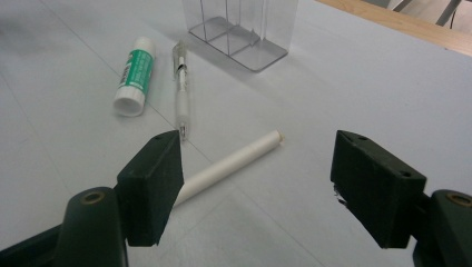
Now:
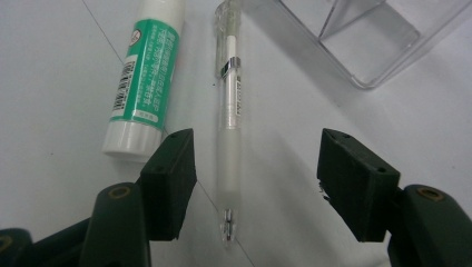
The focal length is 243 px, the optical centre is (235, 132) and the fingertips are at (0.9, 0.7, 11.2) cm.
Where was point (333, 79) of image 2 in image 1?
[238, 70]
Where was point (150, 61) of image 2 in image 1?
[138, 65]
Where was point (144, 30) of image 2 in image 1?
[134, 53]
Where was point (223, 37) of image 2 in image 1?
[177, 58]
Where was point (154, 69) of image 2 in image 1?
[140, 67]
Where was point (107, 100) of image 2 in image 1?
[112, 91]
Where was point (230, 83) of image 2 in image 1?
[181, 75]
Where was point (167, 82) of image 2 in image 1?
[147, 76]
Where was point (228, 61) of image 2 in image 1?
[180, 66]
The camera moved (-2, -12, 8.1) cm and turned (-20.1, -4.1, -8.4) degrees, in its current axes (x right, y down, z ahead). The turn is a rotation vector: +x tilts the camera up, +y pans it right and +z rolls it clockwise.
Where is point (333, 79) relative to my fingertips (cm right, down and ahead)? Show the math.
Same point in image 1: (238, 70)
Lens distortion: small
Without the rotation = (238, 70) rotated by (20.1, 4.1, 8.4) degrees = (275, -32)
Parallax in y = -32 - 79 = -111 px
Pixels from centre = -32 - 132 = -164 px
Depth = (focal length * move down - pixels from centre * move ahead) / parallax = (243 * (-12) - (-164) * 8.1) / (-111) = (-2916 - (-1328.4)) / (-111) = -1587.6 / (-111) = 14.3 cm
Right of the camera = (x - centre x) * depth / focal length = (333 - 235) * 14.3 / 243 = 5.8 cm
Down from the camera = (y - centre y) * depth / focal length = (79 - 132) * 14.3 / 243 = -3.1 cm
Offset = (right, down, depth) - fingertips = (5.8, -3.1, 14.3) - (0.9, 0.7, 11.2) = (4.9, -3.8, 3.1) cm
Would closing now pinch that exact spot? no
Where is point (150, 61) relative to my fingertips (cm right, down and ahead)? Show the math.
Same point in image 1: (138, 65)
Lens distortion: small
Without the rotation = (138, 65) rotated by (20.1, 4.1, 8.4) degrees = (161, -53)
Parallax in y = -53 - 61 = -114 px
Pixels from centre = -53 - 132 = -185 px
Depth = (focal length * move down - pixels from centre * move ahead) / parallax = (243 * (-12) - (-185) * 8.1) / (-114) = (-2916 - (-1498.5)) / (-114) = -1417.5 / (-114) = 12.4 cm
Right of the camera = (x - centre x) * depth / focal length = (150 - 235) * 12.4 / 243 = -4.3 cm
Down from the camera = (y - centre y) * depth / focal length = (61 - 132) * 12.4 / 243 = -3.6 cm
Offset = (right, down, depth) - fingertips = (-4.3, -3.6, 12.4) - (0.9, 0.7, 11.2) = (-5.2, -4.3, 1.2) cm
Would closing now pinch that exact spot? no
